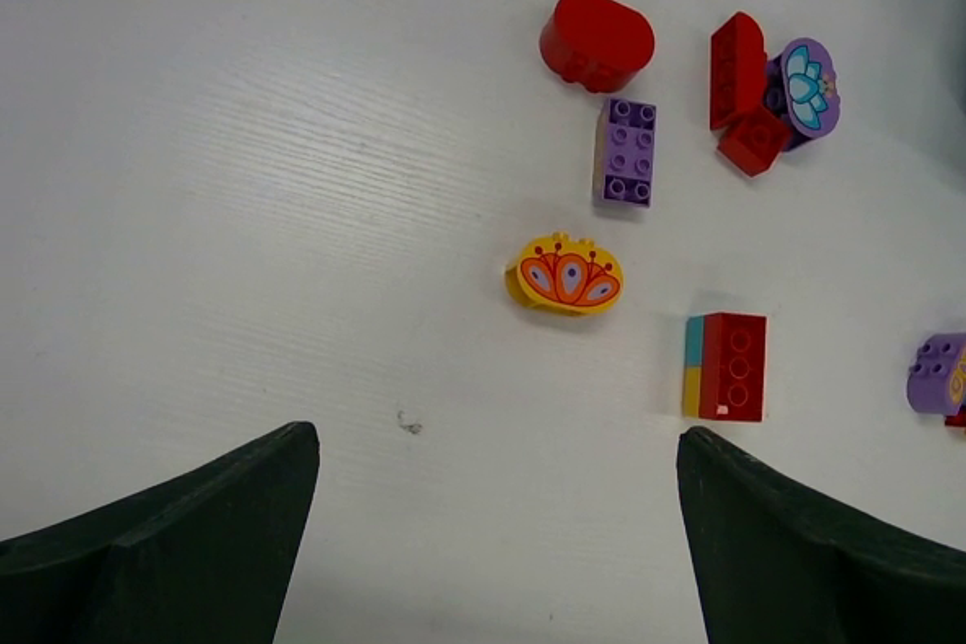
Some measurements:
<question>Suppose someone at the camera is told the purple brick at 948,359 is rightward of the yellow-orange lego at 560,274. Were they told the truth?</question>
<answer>Yes.</answer>
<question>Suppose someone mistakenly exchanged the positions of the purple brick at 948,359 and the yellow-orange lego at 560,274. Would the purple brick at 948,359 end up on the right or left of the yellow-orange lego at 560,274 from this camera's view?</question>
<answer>Left.</answer>
